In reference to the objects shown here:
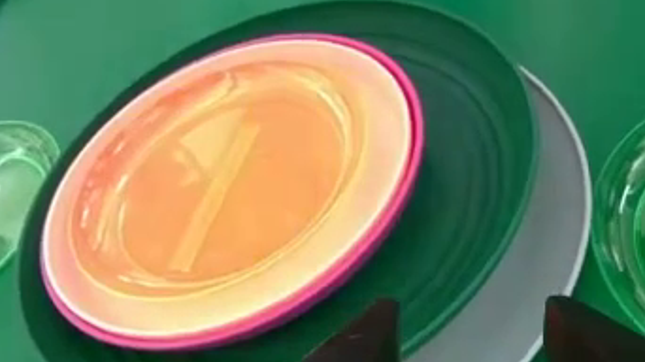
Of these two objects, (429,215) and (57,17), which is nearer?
(429,215)

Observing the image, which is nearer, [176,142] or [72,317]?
[72,317]

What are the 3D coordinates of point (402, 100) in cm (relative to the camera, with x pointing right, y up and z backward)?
(3.9, 3.8, -29.4)

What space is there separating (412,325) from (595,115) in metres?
0.154

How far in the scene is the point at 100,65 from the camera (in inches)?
19.13

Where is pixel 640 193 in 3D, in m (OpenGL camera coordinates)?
(0.140, -0.005, -0.253)

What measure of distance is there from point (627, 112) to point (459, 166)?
0.307 ft

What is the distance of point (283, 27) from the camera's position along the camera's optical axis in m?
0.374

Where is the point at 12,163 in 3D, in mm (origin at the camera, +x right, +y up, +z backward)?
(-198, 10, -428)

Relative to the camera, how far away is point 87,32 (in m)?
0.528

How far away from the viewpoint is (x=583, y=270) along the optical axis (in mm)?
237

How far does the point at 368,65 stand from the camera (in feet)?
1.040

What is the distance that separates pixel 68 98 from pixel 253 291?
0.284m

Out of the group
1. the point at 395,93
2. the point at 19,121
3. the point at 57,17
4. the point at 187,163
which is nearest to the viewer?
the point at 395,93

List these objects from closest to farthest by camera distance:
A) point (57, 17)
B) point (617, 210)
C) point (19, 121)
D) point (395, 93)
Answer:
point (617, 210) → point (395, 93) → point (19, 121) → point (57, 17)

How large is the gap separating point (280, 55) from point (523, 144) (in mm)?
150

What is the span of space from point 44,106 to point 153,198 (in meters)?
0.193

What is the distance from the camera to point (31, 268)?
11.81 inches

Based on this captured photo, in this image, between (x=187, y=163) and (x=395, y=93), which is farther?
(x=187, y=163)

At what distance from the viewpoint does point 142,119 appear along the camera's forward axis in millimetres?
357

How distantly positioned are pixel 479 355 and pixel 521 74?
0.143 m

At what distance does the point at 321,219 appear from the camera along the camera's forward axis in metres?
0.272

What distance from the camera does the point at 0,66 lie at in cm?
53.3
